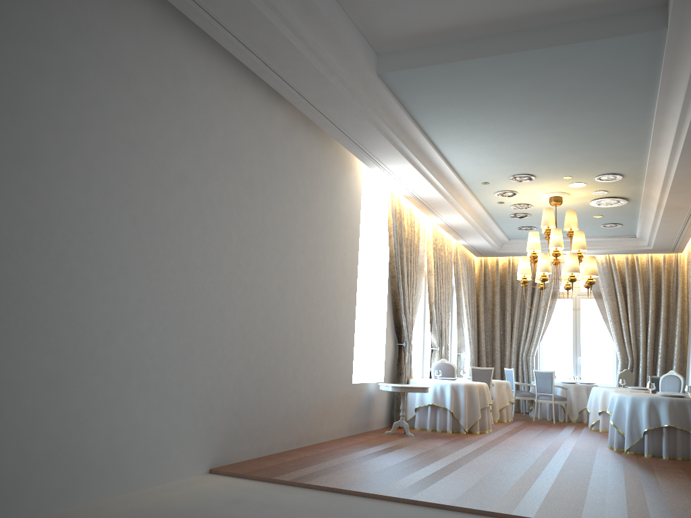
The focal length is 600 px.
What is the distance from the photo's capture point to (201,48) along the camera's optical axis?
19.2 feet

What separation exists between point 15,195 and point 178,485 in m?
2.82

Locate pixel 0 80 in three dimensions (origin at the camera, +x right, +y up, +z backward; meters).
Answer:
(-2.26, 1.17, -3.91)

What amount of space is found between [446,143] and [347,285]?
8.37ft

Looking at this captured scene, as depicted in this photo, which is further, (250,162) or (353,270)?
(353,270)

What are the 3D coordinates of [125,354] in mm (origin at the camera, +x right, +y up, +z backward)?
(-1788, -777, -4870)

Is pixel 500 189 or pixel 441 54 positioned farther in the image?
pixel 500 189

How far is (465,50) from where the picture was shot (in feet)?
20.9

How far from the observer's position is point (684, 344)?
46.8ft

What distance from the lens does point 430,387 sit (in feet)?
33.5

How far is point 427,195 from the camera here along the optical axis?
10.6m

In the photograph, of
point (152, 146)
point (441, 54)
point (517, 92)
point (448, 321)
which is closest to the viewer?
point (152, 146)

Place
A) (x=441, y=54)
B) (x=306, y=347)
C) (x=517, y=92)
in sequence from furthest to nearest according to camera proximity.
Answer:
(x=306, y=347) > (x=517, y=92) > (x=441, y=54)

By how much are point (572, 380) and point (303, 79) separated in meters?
10.7

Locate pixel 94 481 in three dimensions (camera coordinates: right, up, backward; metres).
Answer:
(-1.91, -1.69, -4.55)

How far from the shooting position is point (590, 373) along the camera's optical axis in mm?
21066

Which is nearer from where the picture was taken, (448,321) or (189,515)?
(189,515)

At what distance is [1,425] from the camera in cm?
387

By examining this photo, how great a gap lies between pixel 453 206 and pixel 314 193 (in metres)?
4.13

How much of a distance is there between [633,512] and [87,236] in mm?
4927

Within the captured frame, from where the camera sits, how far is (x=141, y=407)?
5.02 meters

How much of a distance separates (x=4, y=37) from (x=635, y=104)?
259 inches

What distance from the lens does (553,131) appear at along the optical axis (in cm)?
813
